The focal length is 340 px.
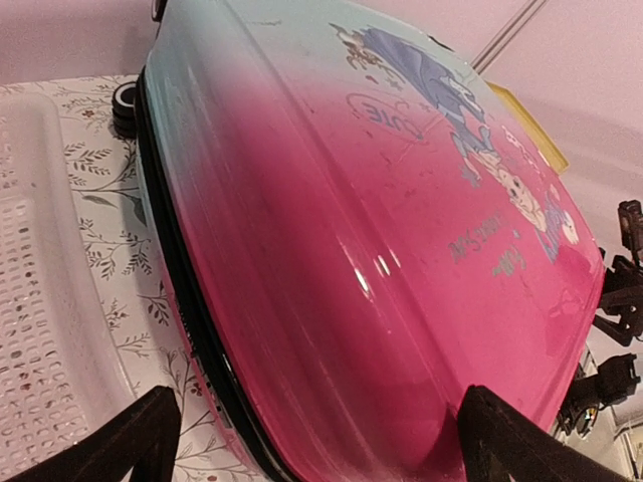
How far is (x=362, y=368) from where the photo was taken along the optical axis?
9.6cm

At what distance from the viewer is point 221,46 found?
15.0 cm

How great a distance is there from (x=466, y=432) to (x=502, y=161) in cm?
22.5

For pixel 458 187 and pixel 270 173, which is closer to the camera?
pixel 270 173

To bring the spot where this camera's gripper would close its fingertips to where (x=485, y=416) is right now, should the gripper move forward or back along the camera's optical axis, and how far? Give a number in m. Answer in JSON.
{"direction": "back", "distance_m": 0.018}

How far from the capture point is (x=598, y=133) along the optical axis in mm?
580

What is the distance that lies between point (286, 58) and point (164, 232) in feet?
0.38

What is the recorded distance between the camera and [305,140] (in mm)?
133

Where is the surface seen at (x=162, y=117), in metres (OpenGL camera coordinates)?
(-0.096, 0.073, -0.187)

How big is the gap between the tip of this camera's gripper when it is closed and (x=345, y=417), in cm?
1.2

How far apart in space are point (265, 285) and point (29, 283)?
0.26 meters

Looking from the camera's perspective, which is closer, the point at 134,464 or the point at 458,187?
the point at 134,464

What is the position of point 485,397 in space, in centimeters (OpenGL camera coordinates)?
(4.7, -4.5, -8.2)

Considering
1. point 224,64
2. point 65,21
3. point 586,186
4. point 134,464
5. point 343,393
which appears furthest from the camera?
point 586,186

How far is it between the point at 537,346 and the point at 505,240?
63mm

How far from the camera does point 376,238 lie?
120 mm

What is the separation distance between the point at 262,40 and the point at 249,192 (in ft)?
0.33

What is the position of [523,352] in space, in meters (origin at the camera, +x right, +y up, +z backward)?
(0.094, -0.053, -0.132)

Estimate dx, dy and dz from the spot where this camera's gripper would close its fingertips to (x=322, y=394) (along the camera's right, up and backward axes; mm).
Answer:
(1, -1, -13)

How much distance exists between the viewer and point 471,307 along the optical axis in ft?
0.42

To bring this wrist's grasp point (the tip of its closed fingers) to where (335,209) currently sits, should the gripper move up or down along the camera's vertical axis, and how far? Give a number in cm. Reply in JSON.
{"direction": "up", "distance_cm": 6.1}

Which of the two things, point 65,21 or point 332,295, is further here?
point 65,21

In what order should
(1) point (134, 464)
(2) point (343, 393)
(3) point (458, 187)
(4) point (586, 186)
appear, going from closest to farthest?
(1) point (134, 464) < (2) point (343, 393) < (3) point (458, 187) < (4) point (586, 186)

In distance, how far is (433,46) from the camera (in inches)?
13.62

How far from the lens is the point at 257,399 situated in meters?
0.13

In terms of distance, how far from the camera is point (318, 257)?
10.8 centimetres

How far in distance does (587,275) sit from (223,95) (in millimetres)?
304
